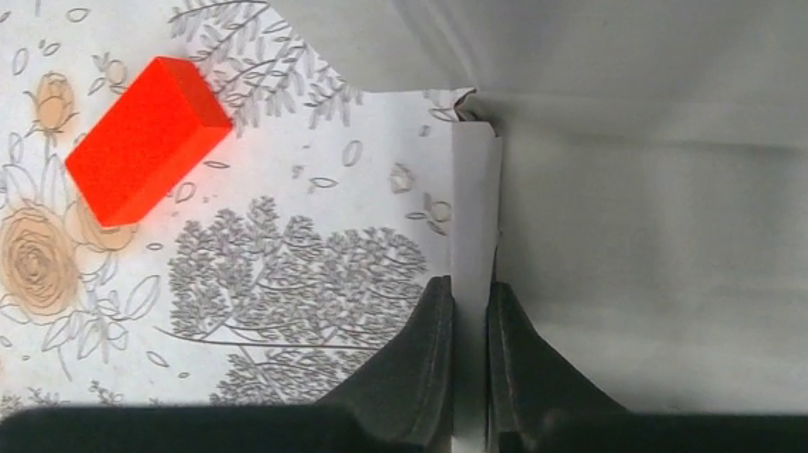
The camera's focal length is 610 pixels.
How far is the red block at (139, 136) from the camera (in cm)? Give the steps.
Physical size ≈ 2.7 cm
Edge pixels: (111, 108), (181, 178)
Apparent size = √((181 − 111)² + (178 − 108)²) = 99 px
Depth = focal length × physical size / apparent size = 610 × 2.7 / 99 = 16.6 cm
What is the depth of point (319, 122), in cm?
16.5
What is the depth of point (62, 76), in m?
0.194
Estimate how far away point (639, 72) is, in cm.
13.0
